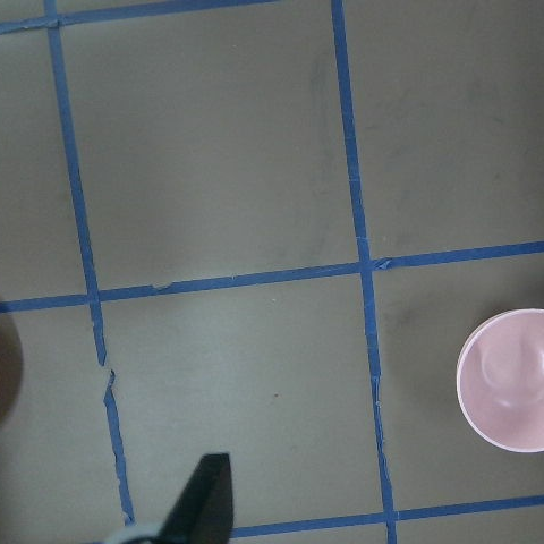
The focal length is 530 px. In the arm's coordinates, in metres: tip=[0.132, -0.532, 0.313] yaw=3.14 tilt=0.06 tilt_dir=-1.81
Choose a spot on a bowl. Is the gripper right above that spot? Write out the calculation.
Bowl: pixel (529, 365)
Where the gripper would land: (361, 323)
Offset right in the picture: about 0.148 m
Offset up in the picture: about -0.042 m
Picture right, in the arm's axes = (cos(yaw), sin(yaw)) = (cos(3.14), sin(3.14)) = (-1.000, 0.002)
Picture up, in the arm's axes = (-sin(yaw), cos(yaw)) = (-0.002, -1.000)
Move = offset right * picture right + offset up * picture up = 0.148 * (-1.000, 0.002) + (-0.042) * (-0.002, -1.000) = (-0.148, 0.042) m
Target = tip + move = (0.132, -0.532) + (-0.148, 0.042) = (-0.016, -0.490) m
Distance to move = sqrt((-0.148)^2 + 0.042^2) = 0.154 m
Lined up (within 0.02 m)? 0.154 >= 0.02, so no
